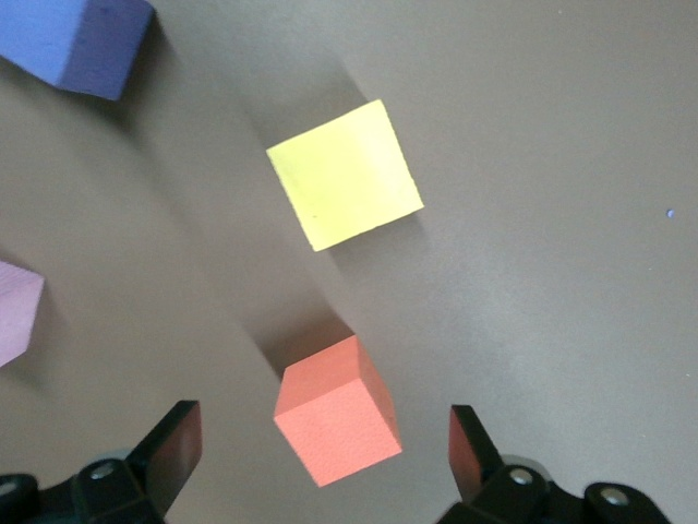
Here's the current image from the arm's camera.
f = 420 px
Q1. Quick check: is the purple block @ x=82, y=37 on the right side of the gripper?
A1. No.

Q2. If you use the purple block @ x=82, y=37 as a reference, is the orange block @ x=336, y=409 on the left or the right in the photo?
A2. right

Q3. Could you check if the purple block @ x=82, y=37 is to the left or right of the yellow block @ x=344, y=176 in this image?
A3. left

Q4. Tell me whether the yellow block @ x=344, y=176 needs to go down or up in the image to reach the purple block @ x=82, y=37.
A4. up

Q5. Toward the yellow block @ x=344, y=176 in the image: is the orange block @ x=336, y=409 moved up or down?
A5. up

